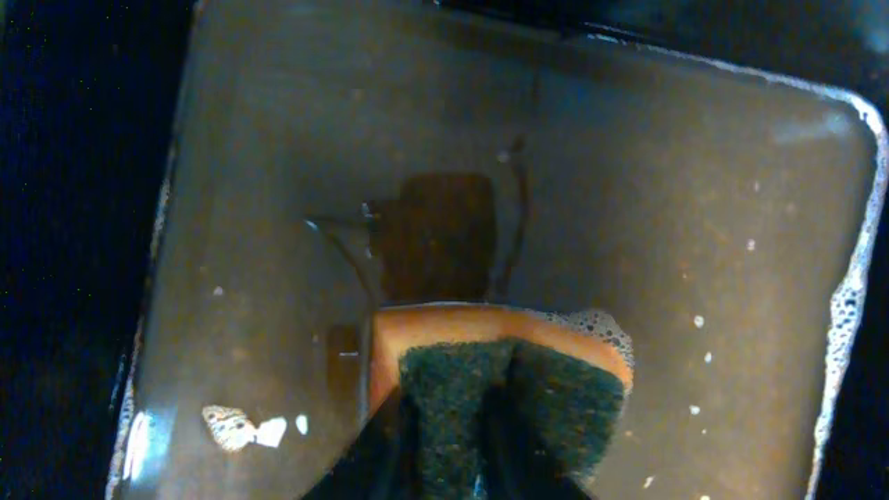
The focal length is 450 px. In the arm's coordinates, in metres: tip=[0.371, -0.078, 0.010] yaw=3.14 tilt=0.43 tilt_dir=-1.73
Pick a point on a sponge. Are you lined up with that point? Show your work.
Sponge: pixel (452, 349)
Where the gripper would land: (439, 386)
Gap right in the picture ~ 0.001 m
Gap up in the picture ~ 0.016 m
Picture right, in the arm's axes = (cos(yaw), sin(yaw)) = (cos(3.14), sin(3.14)) = (-1.000, 0.002)
Picture up, in the arm's axes = (-sin(yaw), cos(yaw)) = (-0.002, -1.000)
Move = gap right * picture right + gap up * picture up = 0.001 * (-1.000, 0.002) + 0.016 * (-0.002, -1.000) = (-0.001, -0.016) m
Target = tip + move = (0.371, -0.078) + (-0.001, -0.016) = (0.370, -0.094) m
Length of the move = sqrt((-0.001)**2 + (-0.016)**2) = 0.016 m
Lined up (within 0.02 m)? 0.016 < 0.02, so yes
